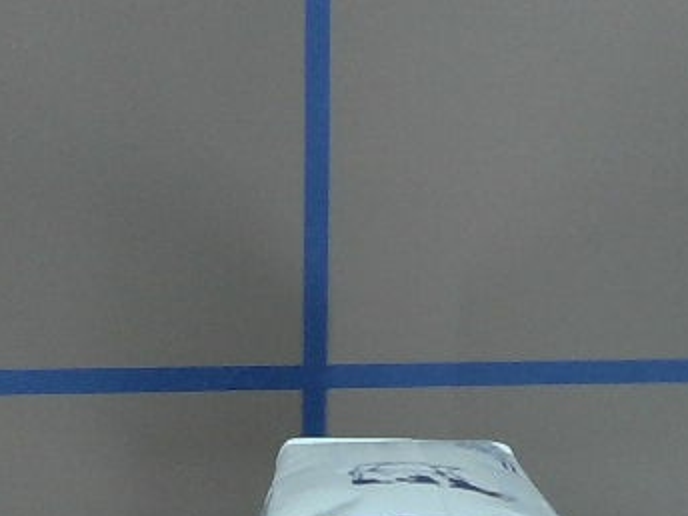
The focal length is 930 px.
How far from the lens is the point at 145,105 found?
378mm

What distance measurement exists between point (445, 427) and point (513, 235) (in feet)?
0.280

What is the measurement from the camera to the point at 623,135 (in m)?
0.390

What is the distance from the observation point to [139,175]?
1.239 feet

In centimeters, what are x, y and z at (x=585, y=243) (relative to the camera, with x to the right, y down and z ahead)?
(10.2, -0.6, 38.9)

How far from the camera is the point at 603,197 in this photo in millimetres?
389

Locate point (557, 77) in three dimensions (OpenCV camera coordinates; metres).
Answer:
(0.089, -0.076, 0.388)

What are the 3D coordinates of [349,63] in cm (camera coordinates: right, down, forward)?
(0.2, -7.9, 38.3)

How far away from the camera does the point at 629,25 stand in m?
0.390

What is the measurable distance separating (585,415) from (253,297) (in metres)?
0.149

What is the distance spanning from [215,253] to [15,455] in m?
0.112

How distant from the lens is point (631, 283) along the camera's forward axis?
390 millimetres

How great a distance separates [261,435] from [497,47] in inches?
7.38

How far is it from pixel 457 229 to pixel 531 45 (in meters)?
0.083

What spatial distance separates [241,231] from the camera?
0.380 metres

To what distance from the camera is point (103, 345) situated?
1.236ft

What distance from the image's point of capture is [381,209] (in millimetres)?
384
